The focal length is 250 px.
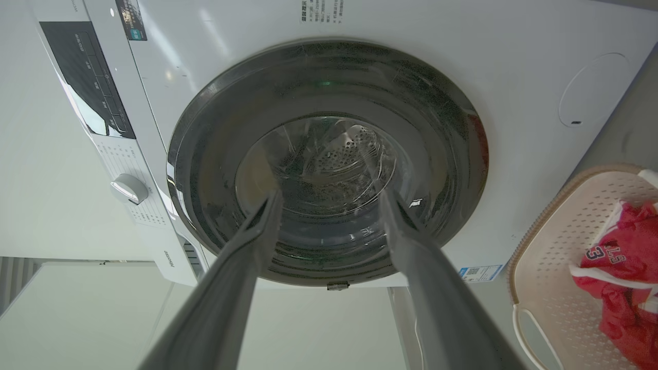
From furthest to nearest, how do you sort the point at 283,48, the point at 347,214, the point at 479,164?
the point at 347,214, the point at 479,164, the point at 283,48

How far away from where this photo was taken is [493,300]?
701 millimetres

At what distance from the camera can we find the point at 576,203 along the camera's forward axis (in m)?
0.363

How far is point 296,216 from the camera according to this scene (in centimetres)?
52.2

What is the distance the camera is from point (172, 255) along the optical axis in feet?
1.866

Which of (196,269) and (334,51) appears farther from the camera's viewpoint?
(196,269)

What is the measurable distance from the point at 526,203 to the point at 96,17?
29.34 inches

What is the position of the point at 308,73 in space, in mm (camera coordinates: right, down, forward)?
(-21, -125, 291)

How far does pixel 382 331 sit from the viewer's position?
3.886ft

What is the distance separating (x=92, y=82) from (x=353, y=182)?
430 mm

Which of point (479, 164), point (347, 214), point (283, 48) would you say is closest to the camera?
point (283, 48)

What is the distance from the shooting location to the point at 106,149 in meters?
0.409

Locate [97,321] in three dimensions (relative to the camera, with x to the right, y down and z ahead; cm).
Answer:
(-77.4, 47.4, 82.1)

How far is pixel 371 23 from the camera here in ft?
0.964

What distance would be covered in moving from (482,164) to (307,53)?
11.74 inches

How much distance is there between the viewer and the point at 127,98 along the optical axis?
35.1 centimetres

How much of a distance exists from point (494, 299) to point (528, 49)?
66.8 centimetres

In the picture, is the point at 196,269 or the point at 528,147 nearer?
the point at 528,147

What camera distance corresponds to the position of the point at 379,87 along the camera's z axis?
1.008 ft

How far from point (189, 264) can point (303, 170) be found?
372 mm

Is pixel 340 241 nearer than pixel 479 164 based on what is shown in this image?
No

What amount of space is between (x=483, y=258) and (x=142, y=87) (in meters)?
0.746

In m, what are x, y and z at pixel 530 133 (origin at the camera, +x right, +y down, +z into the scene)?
(0.327, -0.078, 0.397)
